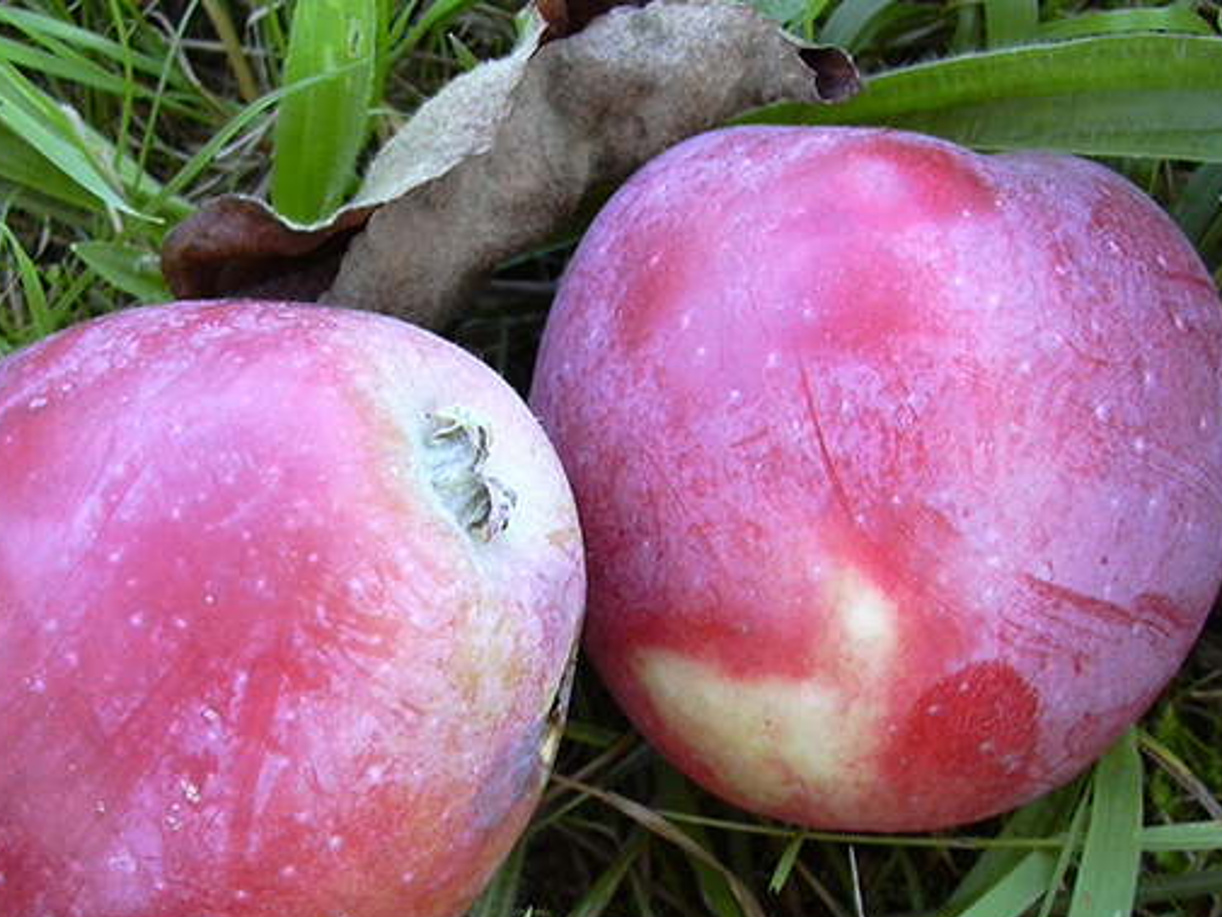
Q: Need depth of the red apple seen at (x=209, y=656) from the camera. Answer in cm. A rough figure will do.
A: 20 centimetres
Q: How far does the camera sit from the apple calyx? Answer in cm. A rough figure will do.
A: 21 centimetres
